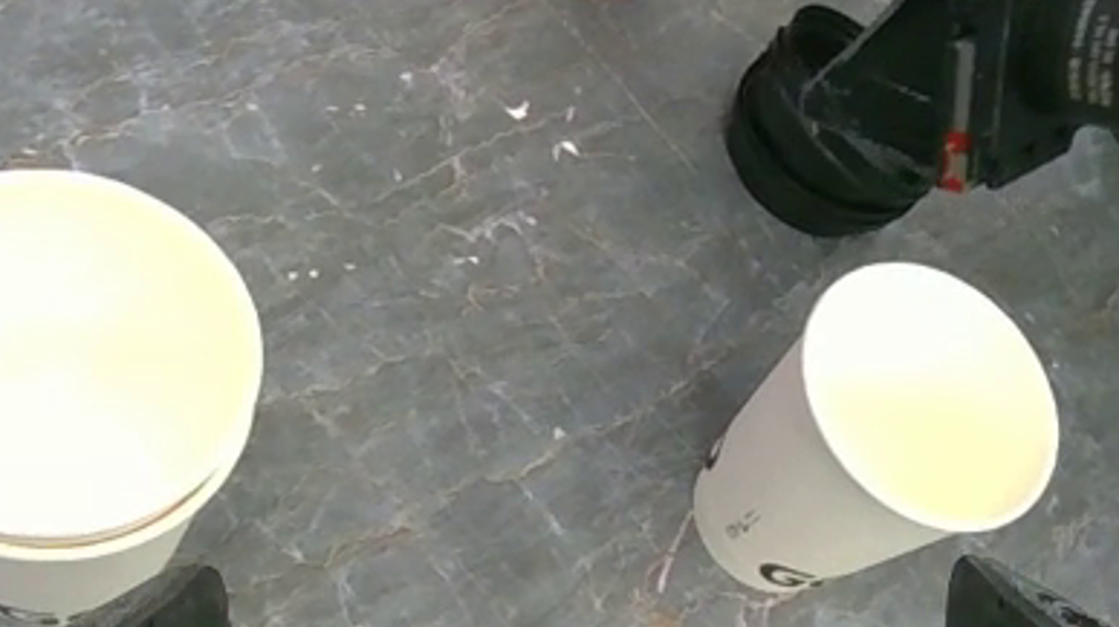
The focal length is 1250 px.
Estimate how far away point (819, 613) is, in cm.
45.9
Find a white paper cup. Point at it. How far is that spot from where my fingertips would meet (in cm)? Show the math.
Where the fingertips would meet: pixel (580, 594), depth ~ 14.9 cm
White paper cup: pixel (880, 455), depth ~ 36.5 cm
Ahead = object depth - fingertip depth = 36.5 - 14.9 = 21.6 cm
Right of the fingertips ~ 8.5 cm
Down from the fingertips ~ -1.3 cm
Distance = sqrt(ahead**2 + right**2 + down**2) = sqrt(21.6**2 + 8.5**2 + (-1.3)**2) = 23.2 cm
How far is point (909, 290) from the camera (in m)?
0.389
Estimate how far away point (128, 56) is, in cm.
45.0
